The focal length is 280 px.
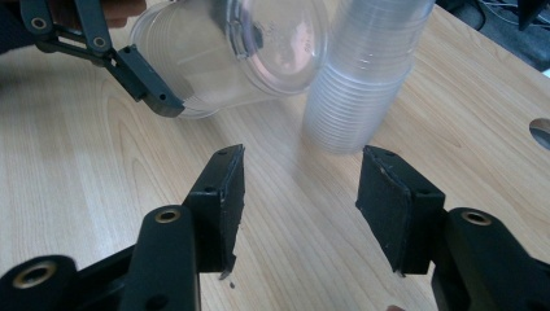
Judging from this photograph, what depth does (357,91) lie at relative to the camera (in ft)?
0.67

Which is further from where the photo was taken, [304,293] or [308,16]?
[304,293]

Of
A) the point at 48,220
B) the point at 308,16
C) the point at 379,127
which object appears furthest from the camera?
the point at 379,127

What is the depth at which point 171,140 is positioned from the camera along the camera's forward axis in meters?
0.27

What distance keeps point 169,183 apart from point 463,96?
335 millimetres

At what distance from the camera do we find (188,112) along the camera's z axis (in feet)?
0.51

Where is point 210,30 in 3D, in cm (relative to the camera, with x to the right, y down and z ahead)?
(-2.5, -4.9, 11.1)

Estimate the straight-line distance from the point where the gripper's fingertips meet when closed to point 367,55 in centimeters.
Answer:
11.3

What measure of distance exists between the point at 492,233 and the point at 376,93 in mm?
158

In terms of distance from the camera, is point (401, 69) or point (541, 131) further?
point (541, 131)

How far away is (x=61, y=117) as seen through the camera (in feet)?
0.91

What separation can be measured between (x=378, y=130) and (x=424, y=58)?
0.15 meters

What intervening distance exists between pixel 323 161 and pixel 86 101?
0.25 m

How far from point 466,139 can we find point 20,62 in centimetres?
49.2

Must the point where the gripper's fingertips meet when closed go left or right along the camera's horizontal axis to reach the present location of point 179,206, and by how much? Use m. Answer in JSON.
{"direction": "left", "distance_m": 0.033}

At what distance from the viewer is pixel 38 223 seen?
223mm

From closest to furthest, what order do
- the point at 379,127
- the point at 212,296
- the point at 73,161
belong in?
the point at 212,296 → the point at 73,161 → the point at 379,127

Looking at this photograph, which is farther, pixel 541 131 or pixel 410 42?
pixel 541 131

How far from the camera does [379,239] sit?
89mm

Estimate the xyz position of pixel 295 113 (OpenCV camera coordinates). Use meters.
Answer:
(0.022, -0.044, 0.298)

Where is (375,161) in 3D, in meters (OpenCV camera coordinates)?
(0.033, 0.002, 0.092)

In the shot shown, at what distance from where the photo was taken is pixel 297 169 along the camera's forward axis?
262mm

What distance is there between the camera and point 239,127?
11.17 inches

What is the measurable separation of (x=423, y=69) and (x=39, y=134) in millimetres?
425

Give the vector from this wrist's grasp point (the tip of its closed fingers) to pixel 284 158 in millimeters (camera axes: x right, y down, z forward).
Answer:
(1, -3, 155)

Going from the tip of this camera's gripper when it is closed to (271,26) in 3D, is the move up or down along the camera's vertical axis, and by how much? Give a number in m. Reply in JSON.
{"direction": "up", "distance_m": 0.055}

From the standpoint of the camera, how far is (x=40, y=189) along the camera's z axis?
0.24m
